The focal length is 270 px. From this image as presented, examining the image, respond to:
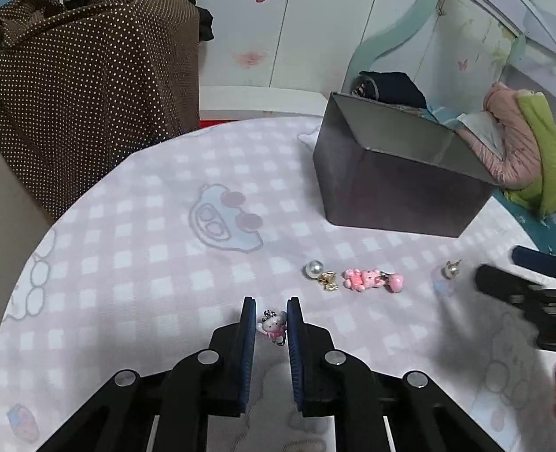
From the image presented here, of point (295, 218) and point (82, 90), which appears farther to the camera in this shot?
point (82, 90)

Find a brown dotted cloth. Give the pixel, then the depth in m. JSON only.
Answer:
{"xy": [94, 76], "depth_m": 0.371}

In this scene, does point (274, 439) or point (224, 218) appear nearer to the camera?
point (274, 439)

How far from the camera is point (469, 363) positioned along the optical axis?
0.135m

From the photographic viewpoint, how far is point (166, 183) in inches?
7.82

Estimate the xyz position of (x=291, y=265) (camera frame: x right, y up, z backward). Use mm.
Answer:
(9, -25, -169)

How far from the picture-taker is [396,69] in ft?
3.847

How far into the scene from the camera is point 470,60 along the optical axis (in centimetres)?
110.1

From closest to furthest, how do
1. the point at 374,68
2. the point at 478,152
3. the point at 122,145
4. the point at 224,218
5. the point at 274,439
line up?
the point at 274,439, the point at 224,218, the point at 122,145, the point at 478,152, the point at 374,68

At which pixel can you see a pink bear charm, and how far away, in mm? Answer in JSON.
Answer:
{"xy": [368, 280], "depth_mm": 163}

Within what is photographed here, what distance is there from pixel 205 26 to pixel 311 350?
111.8cm

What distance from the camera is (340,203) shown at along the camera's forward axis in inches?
7.26

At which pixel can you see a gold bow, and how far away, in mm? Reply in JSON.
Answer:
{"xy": [319, 273], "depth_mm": 167}

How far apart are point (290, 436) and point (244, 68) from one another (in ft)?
4.354

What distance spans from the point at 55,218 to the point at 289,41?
1184 millimetres

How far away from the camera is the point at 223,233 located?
176mm

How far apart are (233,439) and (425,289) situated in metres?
0.158

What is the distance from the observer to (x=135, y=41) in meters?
0.345

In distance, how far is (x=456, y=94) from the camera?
4.239ft

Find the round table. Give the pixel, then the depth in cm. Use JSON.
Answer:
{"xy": [130, 229], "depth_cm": 16.5}

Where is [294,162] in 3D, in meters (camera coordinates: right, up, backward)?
(0.015, 0.058, -0.242)

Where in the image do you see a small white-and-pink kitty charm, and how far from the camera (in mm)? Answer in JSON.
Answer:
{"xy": [274, 324], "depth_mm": 141}
